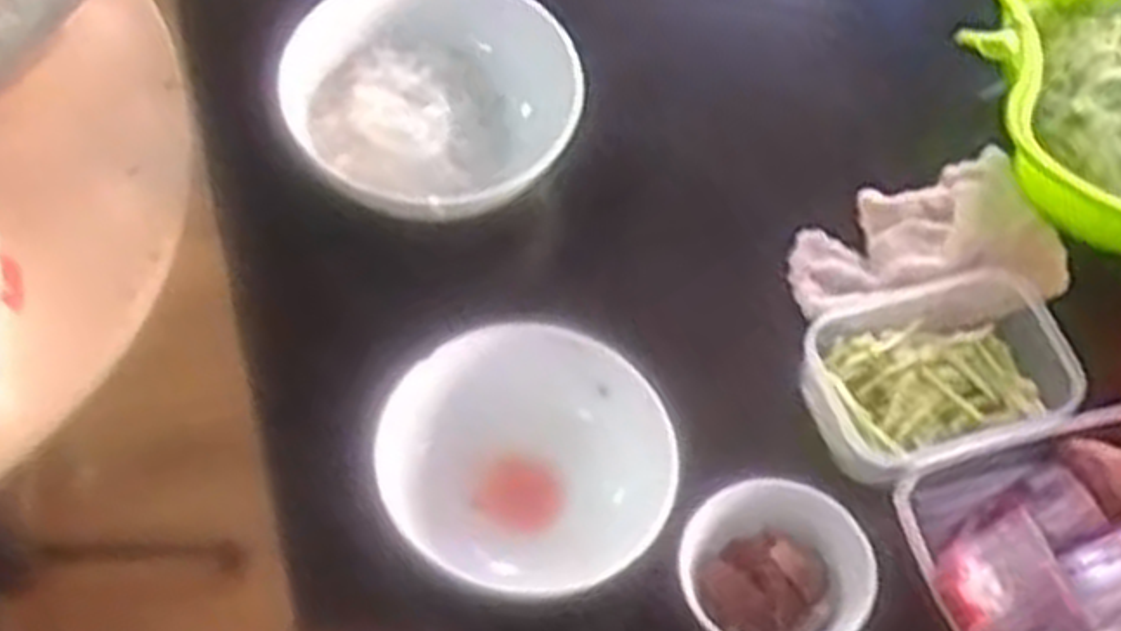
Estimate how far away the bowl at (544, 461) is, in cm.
81.0
